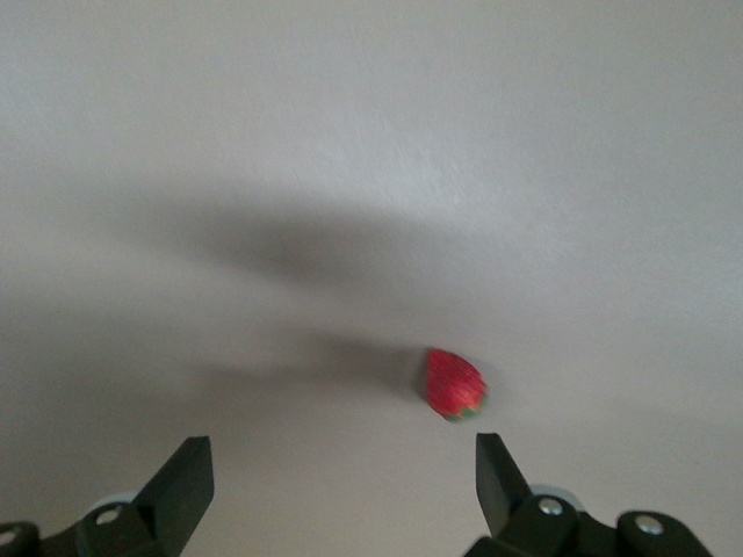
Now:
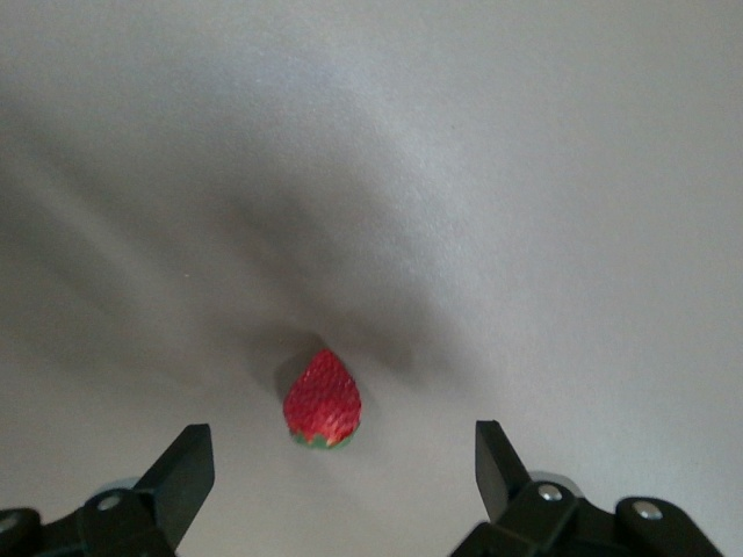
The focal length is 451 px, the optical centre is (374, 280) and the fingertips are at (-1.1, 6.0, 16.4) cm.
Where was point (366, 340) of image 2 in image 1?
[467, 333]
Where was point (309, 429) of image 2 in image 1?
[453, 407]
